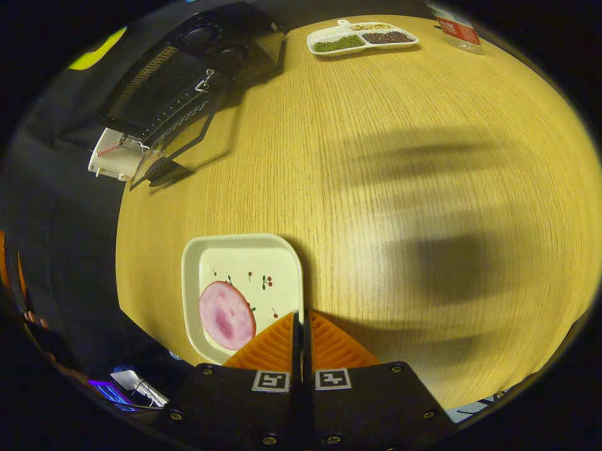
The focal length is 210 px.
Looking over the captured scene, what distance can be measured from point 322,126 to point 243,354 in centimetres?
20.1

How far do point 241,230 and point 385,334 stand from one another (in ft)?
0.512

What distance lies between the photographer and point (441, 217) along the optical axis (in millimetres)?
112

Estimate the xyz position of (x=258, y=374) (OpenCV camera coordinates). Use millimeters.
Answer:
(-18, 71, 64)

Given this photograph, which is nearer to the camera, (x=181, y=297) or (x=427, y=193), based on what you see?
(x=427, y=193)

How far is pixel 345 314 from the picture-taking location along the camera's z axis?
0.130m

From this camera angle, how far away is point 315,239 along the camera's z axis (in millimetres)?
151

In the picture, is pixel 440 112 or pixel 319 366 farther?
pixel 440 112

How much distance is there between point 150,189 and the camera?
0.320 meters

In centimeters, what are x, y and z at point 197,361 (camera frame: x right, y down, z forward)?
(-13.9, 20.7, 19.3)

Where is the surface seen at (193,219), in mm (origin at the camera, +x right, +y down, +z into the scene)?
(-129, -9, 225)

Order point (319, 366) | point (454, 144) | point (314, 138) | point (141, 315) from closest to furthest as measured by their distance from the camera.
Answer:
1. point (319, 366)
2. point (454, 144)
3. point (314, 138)
4. point (141, 315)

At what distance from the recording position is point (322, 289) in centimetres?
14.1

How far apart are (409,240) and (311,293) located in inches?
3.22

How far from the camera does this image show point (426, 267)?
0.368ft

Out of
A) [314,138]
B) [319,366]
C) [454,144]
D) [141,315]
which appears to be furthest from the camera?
[141,315]

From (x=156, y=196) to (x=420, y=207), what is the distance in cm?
38.4

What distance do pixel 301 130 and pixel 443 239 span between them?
0.515 ft

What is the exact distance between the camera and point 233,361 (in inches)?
3.08

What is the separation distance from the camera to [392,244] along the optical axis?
12.5 cm

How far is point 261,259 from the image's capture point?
16.4 centimetres

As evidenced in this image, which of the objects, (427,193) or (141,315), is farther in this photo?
(141,315)

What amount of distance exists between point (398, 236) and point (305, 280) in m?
0.076
